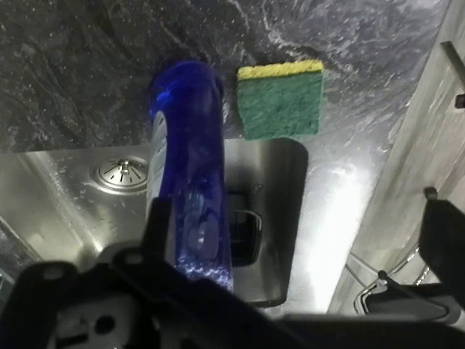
Which is nearer to the camera, would you say: the round drain at pixel (121, 173) or the green-and-yellow sponge at pixel (279, 88)? Use a full sentence.
Answer:
Of the green-and-yellow sponge at pixel (279, 88) and the round drain at pixel (121, 173), the one nearer the lens is the green-and-yellow sponge.
Estimate the distance from the camera to the bottle at pixel (188, 156). Use a full sentence.
Answer:
The distance between the lens and the bottle at pixel (188, 156) is 31.6 centimeters.
how wide would u say the green-and-yellow sponge at pixel (279, 88) is
Use a full sentence.
Answer:
The green-and-yellow sponge at pixel (279, 88) is approximately 7.1 centimeters in width.
